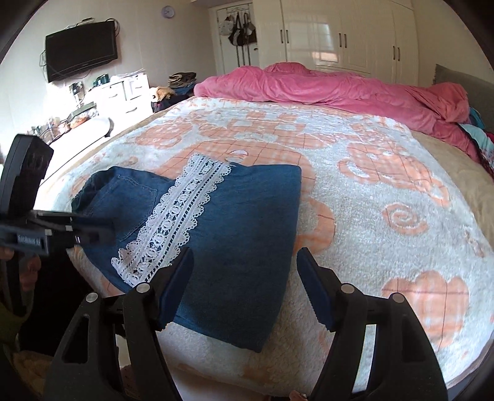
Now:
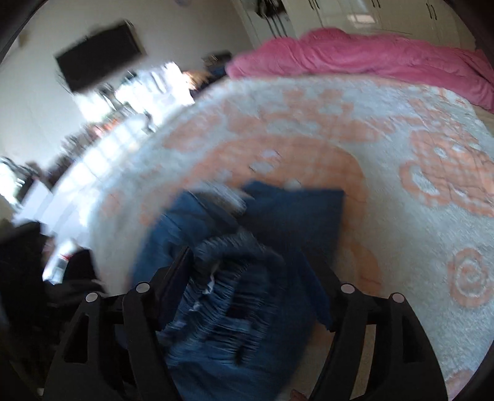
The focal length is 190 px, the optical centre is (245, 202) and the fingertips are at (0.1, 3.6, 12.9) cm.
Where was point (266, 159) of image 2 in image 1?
[237, 155]
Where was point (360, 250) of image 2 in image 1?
[316, 202]
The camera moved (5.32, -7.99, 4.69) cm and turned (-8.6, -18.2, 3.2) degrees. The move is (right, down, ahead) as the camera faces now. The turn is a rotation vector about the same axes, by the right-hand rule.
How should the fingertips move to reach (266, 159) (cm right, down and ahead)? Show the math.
In image 1: (237, 155)
Lens distortion: small
Corrected for the turn = (237, 155) rotated by (8.6, 18.2, -3.2) degrees = (296, 119)
Parallax in y = 119 - 159 = -40 px
Pixels from centre = 119 - 202 = -83 px
Depth = (focal length · move down - pixels from centre · move ahead) / parallax = (190 · (-7.99) - (-83) · 4.69) / (-40) = (-1518.1 - (-389.27)) / (-40) = -1128.83 / (-40) = 28.2 cm
Right of the camera ≈ 3.2 cm
Down from the camera ≈ -6.6 cm
Offset = (right, down, depth) - fingertips = (3.2, -6.6, 28.2) - (0.1, 3.6, 12.9) = (3.1, -10.2, 15.3) cm
Between the fingers? no
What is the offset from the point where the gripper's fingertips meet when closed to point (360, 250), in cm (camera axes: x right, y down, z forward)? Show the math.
In image 1: (316, 202)
Lens distortion: too large to triangulate
Depth by eye ≈ 14.0 cm
Right of the camera ≈ 10.1 cm
Down from the camera ≈ 4.2 cm
Offset = (right, down, depth) - fingertips = (10.1, 4.2, 14.0) - (0.1, 3.6, 12.9) = (10.0, 0.6, 1.1) cm
Between the fingers? no
